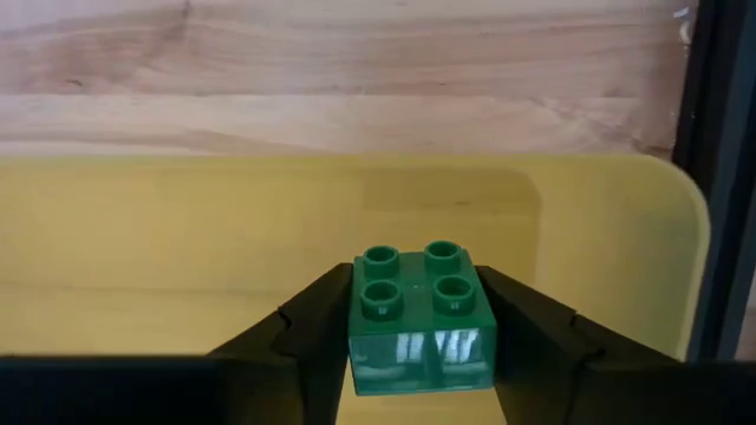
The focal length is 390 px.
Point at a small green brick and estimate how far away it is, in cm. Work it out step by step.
Location: (421, 314)
Edges: (349, 321), (491, 313)
Span in the image = sqrt((491 - 349)^2 + (321 - 313)^2) = 142 px
Actual span: about 3.1 cm
Distance = focal length * actual span / span in the image = 390 * 3.1 / 142 = 8.5 cm
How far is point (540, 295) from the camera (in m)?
0.084
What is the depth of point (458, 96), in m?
0.139
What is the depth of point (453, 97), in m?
0.139
